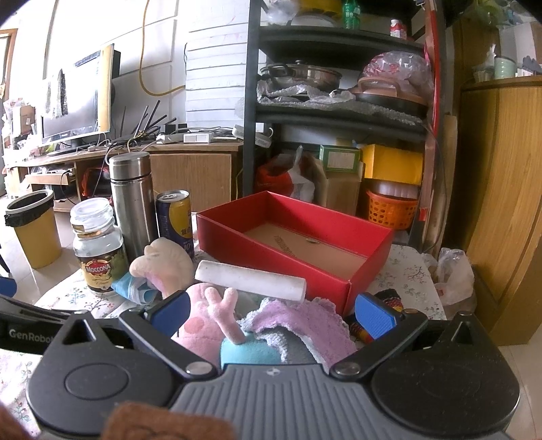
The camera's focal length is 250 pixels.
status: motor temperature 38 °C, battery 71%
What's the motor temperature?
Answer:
38 °C
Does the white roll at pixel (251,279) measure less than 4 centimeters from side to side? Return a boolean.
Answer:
true
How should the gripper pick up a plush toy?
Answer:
Squeeze gently and lift slowly
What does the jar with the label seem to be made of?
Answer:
Clear glass or plastic
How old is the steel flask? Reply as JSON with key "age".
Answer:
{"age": "can't tell from the photo"}
